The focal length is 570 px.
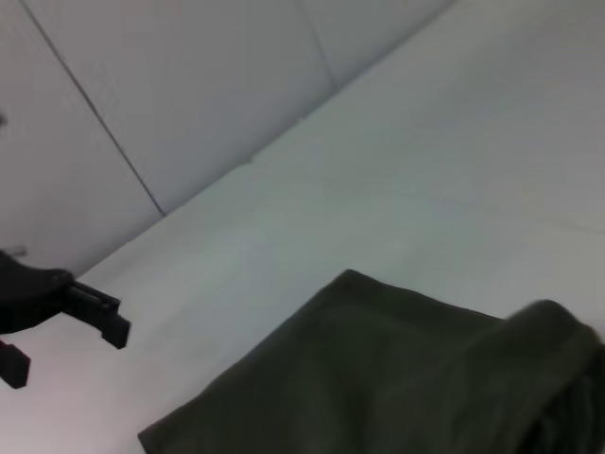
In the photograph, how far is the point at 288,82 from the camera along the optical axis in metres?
0.971

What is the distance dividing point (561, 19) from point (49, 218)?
782 mm

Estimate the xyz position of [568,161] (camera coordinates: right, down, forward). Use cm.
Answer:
(24.6, -6.4, 54.8)

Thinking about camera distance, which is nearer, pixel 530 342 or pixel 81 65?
pixel 530 342

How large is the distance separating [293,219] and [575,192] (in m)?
0.314

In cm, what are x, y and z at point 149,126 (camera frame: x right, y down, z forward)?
(-23.5, -15.2, 85.3)

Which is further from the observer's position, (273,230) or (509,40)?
(509,40)

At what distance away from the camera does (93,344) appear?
0.649 meters

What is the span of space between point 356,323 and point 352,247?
118 mm

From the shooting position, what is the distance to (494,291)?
1.467 ft

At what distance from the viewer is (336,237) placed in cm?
61.2

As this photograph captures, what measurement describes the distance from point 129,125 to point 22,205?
0.182 meters

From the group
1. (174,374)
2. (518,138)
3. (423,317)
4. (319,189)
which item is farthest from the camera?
(319,189)

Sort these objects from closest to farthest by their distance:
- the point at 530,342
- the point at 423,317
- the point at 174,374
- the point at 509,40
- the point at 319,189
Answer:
the point at 530,342
the point at 423,317
the point at 174,374
the point at 319,189
the point at 509,40

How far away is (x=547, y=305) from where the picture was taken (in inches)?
15.19

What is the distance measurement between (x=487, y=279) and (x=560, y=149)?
7.48 inches

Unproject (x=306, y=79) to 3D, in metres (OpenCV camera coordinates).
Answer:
(-0.003, -0.257, 0.990)

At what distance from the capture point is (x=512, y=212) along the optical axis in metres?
0.520

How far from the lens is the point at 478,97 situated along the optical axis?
2.449ft

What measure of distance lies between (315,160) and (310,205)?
0.127 metres

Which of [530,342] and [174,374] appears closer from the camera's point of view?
[530,342]

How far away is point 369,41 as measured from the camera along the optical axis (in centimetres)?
104.7

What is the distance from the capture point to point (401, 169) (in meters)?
0.678
